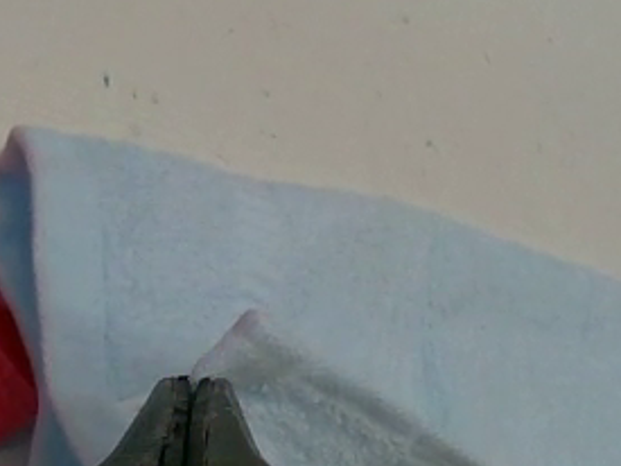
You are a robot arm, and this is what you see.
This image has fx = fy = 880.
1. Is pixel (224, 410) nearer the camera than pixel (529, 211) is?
Yep.
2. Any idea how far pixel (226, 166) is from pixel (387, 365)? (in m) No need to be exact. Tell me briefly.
Approximately 0.09 m.
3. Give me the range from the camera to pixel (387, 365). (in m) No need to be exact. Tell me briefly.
That's 0.31 m.
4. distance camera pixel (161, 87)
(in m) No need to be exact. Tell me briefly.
Around 0.30 m.
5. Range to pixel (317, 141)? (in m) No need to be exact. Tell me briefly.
Its depth is about 0.34 m.
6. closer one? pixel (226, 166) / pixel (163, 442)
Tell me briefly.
I'd say pixel (163, 442).
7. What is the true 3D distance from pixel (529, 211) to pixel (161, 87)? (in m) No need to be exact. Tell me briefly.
Straight line: 0.20 m.
